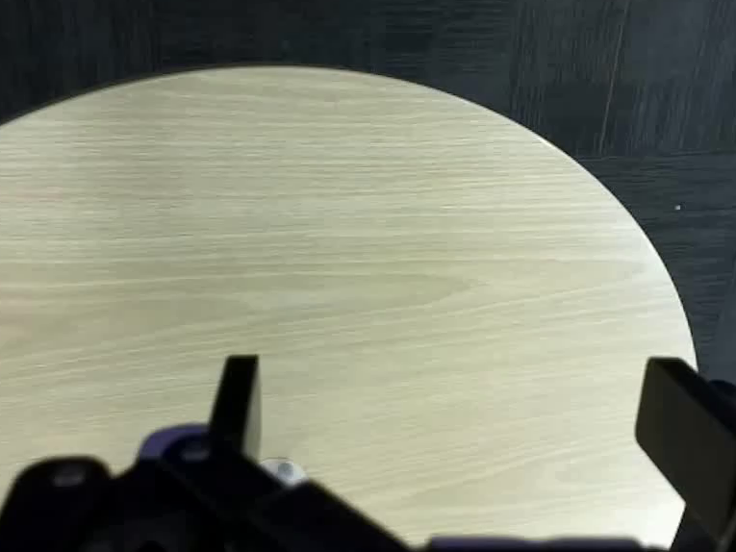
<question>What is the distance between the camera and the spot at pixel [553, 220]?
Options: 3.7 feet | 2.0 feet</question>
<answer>2.0 feet</answer>
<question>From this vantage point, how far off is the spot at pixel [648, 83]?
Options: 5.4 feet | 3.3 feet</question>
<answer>5.4 feet</answer>
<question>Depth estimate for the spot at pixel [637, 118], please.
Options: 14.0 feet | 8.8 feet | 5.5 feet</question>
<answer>5.5 feet</answer>
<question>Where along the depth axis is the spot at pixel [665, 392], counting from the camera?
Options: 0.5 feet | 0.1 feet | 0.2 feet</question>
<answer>0.5 feet</answer>
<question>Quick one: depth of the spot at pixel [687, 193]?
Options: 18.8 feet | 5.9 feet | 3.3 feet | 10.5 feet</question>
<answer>5.9 feet</answer>
